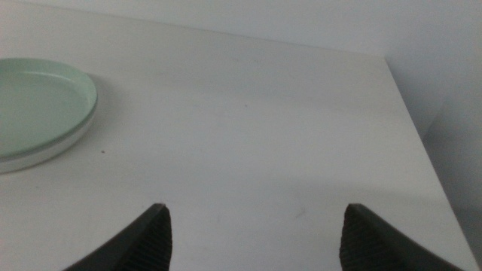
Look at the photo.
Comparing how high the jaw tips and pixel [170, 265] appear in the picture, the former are higher.
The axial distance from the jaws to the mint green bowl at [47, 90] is 31.4 cm.
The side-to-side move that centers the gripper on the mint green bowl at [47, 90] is 24.7 cm left.
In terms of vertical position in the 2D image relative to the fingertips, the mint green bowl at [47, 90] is further up.
